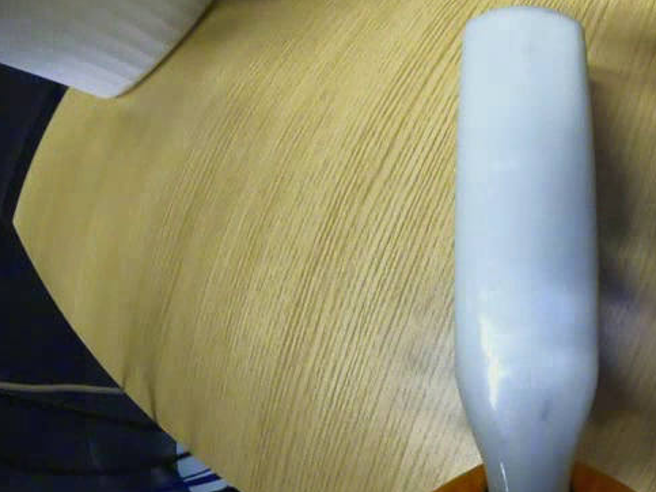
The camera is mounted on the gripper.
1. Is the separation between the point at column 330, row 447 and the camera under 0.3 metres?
yes
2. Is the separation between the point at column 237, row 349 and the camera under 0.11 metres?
no
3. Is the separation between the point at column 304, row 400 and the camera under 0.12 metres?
no
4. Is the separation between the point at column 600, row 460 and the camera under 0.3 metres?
yes
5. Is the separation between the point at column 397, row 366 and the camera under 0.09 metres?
no
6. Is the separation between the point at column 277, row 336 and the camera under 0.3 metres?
yes
